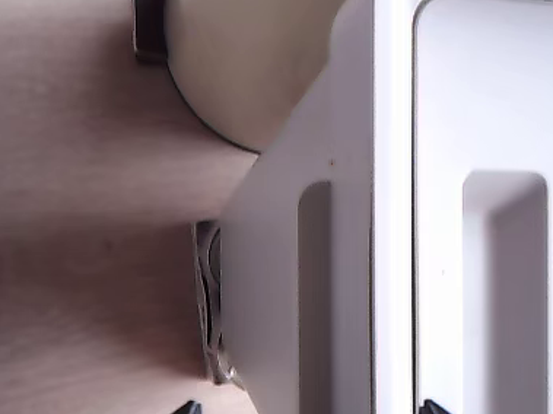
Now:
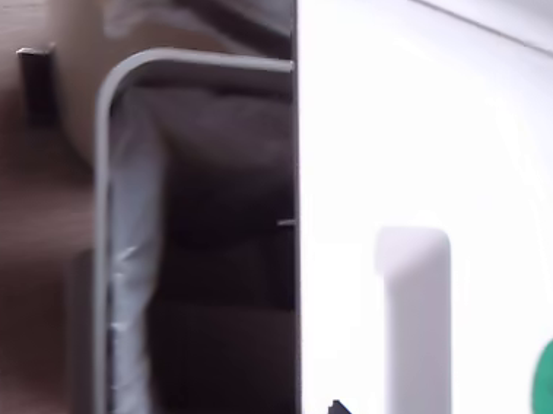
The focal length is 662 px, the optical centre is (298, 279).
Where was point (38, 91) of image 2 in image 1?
[149, 25]
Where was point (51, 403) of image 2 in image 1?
[141, 356]
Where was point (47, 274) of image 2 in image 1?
[145, 221]
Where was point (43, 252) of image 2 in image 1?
[142, 198]
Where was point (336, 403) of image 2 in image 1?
moved
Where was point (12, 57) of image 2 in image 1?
out of view
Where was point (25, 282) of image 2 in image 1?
[123, 227]
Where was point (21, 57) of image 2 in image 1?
out of view
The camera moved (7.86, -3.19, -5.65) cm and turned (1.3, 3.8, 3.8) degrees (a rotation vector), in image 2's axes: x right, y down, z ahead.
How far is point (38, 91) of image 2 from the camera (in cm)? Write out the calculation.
In image 1: (149, 25)
Lens distortion: small
With the camera's turn undone = (149, 25) rotated by (-1.3, -3.8, -3.8) degrees = (87, 50)
Shift in x = 87 - 38 = 49 px
Pixels from centre = 87 - 298 = -211 px
Depth = (focal length · move right - pixels from centre · move ahead) / shift = (662 · 7.86 - (-211) · (-5.65)) / 49 = (5203.32 - 1192.15) / 49 = 4011.17 / 49 = 81.9 cm
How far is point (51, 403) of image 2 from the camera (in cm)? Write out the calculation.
In image 1: (141, 356)
Lens distortion: small
With the camera's turn undone = (141, 356) rotated by (-1.3, -3.8, -3.8) degrees = (99, 385)
Shift in x = 99 - 51 = 48 px
Pixels from centre = 99 - 298 = -199 px
Depth = (focal length · move right - pixels from centre · move ahead) / shift = (662 · 7.86 - (-199) · (-5.65)) / 48 = (5203.32 - 1124.35) / 48 = 4078.97 / 48 = 85.0 cm
